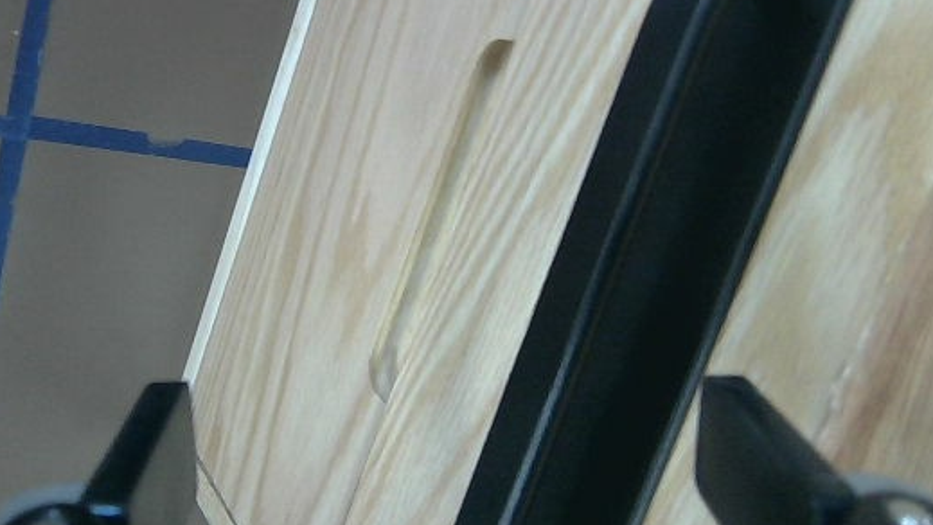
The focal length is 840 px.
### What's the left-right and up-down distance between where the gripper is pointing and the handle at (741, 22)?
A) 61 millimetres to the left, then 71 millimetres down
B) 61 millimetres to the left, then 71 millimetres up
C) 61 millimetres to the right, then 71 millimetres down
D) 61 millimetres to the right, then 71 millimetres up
D) 61 millimetres to the right, then 71 millimetres up

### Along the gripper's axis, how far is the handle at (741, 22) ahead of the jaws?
28 millimetres

